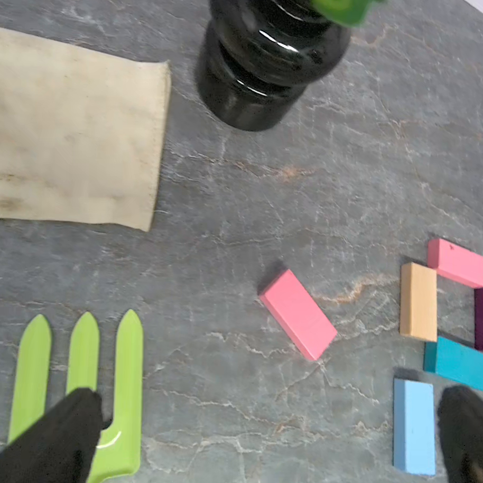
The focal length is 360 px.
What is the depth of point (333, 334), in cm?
27.3
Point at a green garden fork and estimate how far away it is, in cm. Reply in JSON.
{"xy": [118, 451], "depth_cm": 21.1}
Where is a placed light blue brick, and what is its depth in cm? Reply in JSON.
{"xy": [414, 393], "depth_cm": 28.6}
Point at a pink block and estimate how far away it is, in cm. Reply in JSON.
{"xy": [295, 309], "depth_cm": 26.7}
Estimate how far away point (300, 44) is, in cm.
23.0
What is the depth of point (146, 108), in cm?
27.7
